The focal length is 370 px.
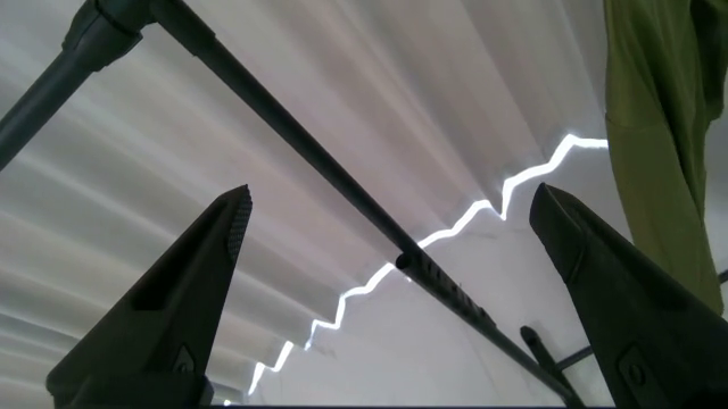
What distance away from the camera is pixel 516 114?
1.19 m

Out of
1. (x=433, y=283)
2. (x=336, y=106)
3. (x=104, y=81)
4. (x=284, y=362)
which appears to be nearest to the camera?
(x=433, y=283)

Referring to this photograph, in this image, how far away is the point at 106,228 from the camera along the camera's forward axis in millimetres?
1044

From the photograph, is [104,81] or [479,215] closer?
[104,81]

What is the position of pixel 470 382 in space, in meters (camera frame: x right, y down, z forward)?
(0.316, 0.508, 1.060)

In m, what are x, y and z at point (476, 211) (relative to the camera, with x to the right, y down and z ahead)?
(0.432, 0.016, 1.385)

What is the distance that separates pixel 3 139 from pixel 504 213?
51.42 inches

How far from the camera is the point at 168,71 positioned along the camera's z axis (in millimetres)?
868

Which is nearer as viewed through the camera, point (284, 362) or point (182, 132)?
point (182, 132)

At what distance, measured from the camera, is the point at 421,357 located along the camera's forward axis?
119.9cm

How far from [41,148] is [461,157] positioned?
1157mm

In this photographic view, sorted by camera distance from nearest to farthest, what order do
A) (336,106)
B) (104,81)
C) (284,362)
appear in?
(104,81), (336,106), (284,362)

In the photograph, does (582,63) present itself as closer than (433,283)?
No

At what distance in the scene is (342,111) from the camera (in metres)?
1.05

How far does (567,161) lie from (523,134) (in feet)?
0.62

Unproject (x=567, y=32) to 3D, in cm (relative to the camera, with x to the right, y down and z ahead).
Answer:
(58.2, -49.9, 102.3)

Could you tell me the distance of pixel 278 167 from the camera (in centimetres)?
109.7

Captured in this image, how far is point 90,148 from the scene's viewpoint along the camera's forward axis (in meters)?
0.92

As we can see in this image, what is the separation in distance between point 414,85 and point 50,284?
48.39 inches

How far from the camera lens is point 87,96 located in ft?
2.78

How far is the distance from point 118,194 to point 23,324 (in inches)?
22.02

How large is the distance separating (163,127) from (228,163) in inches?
7.36

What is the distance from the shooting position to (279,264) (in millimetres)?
1313
